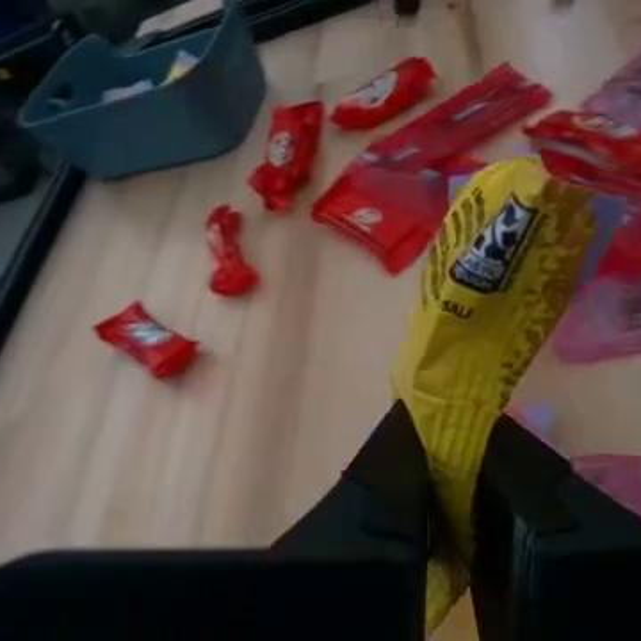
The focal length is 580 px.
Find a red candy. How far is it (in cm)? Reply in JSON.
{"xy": [162, 349], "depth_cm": 35.8}
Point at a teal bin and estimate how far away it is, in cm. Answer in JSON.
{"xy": [175, 125], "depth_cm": 46.5}
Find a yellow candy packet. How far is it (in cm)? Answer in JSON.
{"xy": [519, 228], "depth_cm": 7.1}
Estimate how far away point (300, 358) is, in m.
0.335
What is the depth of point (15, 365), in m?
0.434
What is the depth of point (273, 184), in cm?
41.5
